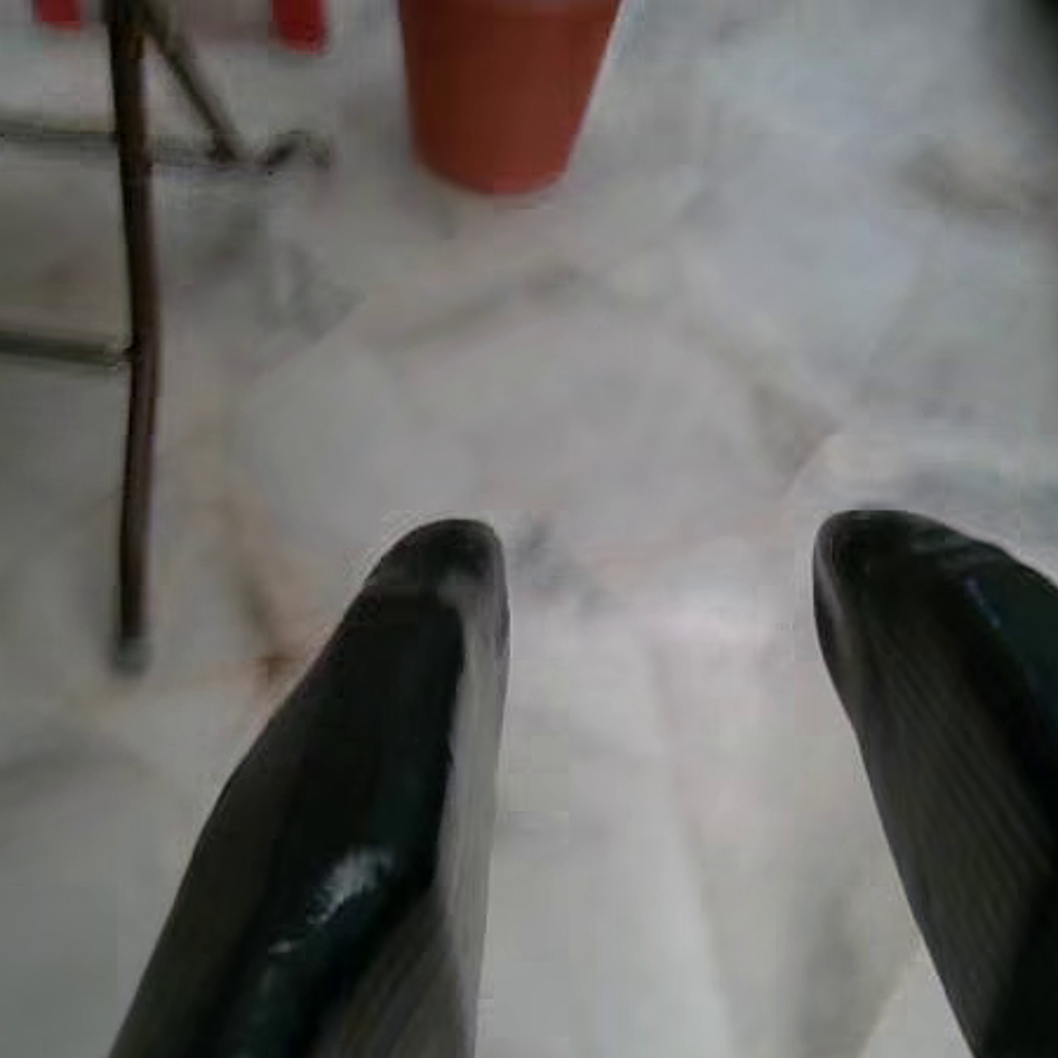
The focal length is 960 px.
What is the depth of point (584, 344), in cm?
98.4
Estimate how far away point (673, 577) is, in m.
0.87
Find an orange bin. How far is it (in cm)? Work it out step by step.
Position in the image: (506, 76)
Edges: (407, 89), (593, 89)
Size in pixels = 593 - 407 = 186 px
Physical size ≈ 19.1 cm
Depth = focal length × physical size / size in pixels = 960 × 19.1 / 186 = 98.6 cm
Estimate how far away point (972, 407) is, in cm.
102.6
